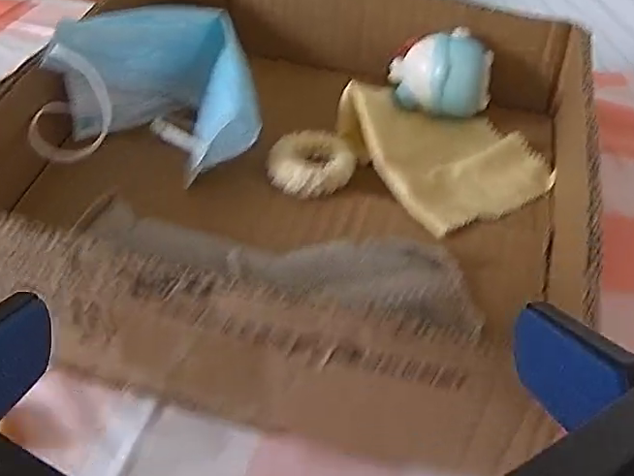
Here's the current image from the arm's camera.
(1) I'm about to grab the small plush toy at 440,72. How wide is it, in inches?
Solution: About 2.2 inches.
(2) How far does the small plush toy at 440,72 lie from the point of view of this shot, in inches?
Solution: 14.7 inches, roughly.
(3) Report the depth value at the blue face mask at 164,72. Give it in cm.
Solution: It's 36.3 centimeters away.
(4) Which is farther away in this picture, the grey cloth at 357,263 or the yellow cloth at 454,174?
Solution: The yellow cloth, it's more distant.
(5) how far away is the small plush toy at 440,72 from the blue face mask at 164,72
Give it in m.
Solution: That's roughly 0.143 meters.
